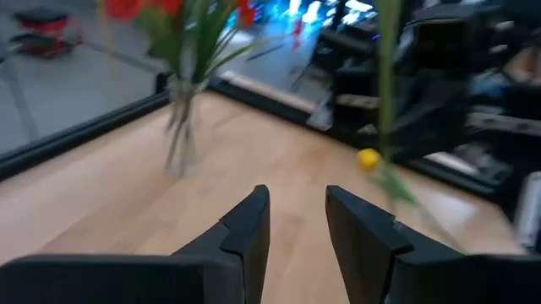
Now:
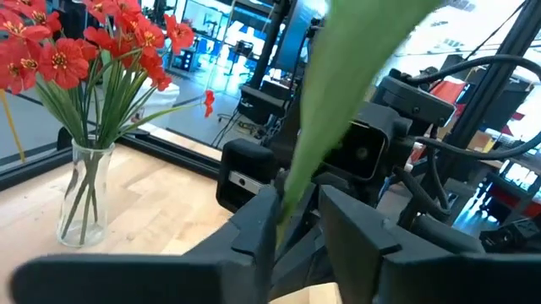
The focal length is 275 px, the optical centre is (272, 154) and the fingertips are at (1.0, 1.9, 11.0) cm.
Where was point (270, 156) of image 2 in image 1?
[373, 73]
